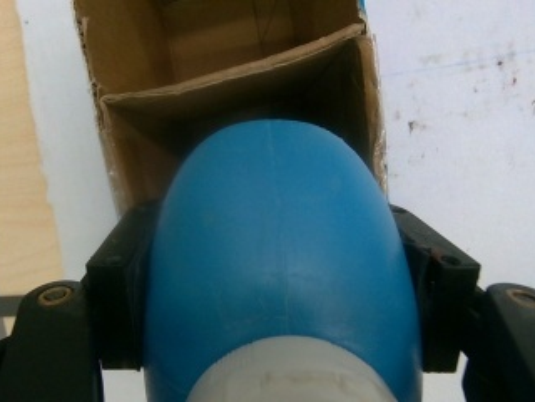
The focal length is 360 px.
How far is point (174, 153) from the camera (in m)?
0.220
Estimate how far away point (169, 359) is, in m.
0.067
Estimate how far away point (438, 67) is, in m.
0.273
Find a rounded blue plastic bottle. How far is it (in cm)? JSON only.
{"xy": [280, 262], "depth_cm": 6.7}
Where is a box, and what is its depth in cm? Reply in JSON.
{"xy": [203, 64], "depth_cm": 28.3}
